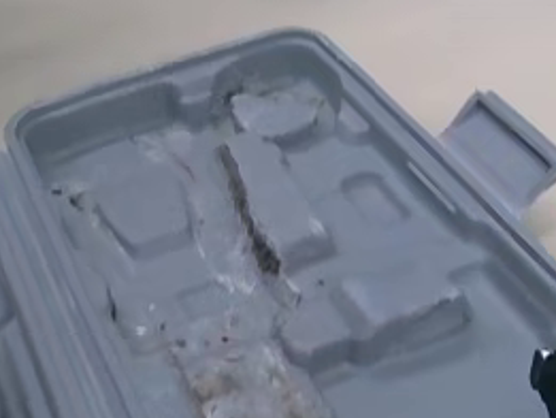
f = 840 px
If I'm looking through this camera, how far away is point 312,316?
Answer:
0.227 m
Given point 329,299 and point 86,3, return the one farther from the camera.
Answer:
point 86,3
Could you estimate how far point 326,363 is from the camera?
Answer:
0.219 m
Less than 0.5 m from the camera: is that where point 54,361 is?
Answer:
yes
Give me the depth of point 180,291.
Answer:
0.241 m
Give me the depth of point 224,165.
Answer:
0.278 m
